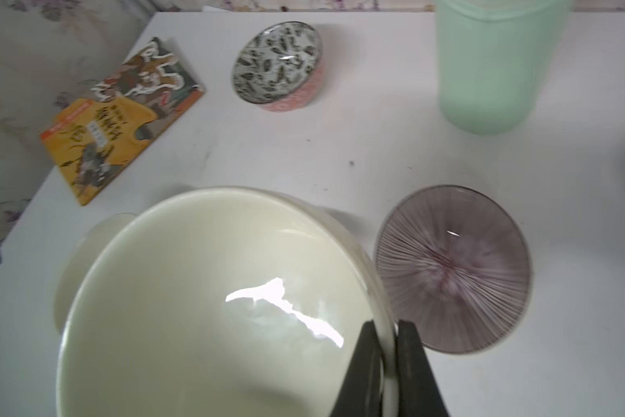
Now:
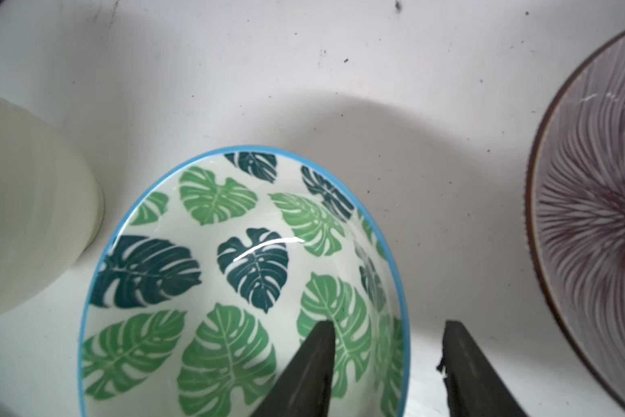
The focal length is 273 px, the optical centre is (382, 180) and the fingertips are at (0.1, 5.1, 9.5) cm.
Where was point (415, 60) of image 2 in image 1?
[358, 190]
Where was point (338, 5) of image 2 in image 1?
[322, 162]
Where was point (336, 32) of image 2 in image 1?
[321, 175]
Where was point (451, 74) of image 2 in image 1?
[375, 197]
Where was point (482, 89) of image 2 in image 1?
[388, 203]
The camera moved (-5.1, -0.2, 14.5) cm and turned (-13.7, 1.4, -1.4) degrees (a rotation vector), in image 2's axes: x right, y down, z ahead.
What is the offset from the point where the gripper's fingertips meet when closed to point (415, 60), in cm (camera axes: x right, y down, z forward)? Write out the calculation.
In image 1: (358, 190)
Lens distortion: small
Without the rotation = (358, 190) rotated by (13.7, -1.4, 1.4) degrees = (351, 123)
Parallax in x = 351 - 415 = -64 px
Pixels from centre = 351 - 382 = -31 px
Depth = (focal length × move right - pixels from centre × move ahead) / parallax = (273 × (-5.1) - (-31) × 14.5) / (-64) = (-1392.3 - (-449.5)) / (-64) = -942.8 / (-64) = 14.7 cm
Right of the camera ≈ 1.8 cm
Down from the camera ≈ -6.0 cm
Offset = (right, down, depth) - fingertips = (1.8, -6.0, 14.7) - (0.1, 5.1, 9.5) = (1.7, -11.1, 5.2) cm
Between the fingers? no
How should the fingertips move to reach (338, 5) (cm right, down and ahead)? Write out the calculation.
In image 1: (322, 162)
Lens distortion: small, but non-square pixels can throw off triangulation
Estimated depth ≈ 15.9 cm
Right of the camera ≈ -2.6 cm
Down from the camera ≈ -9.5 cm
Offset = (right, down, depth) - fingertips = (-2.6, -9.5, 15.9) - (0.1, 5.1, 9.5) = (-2.7, -14.6, 6.4) cm
Between the fingers? no
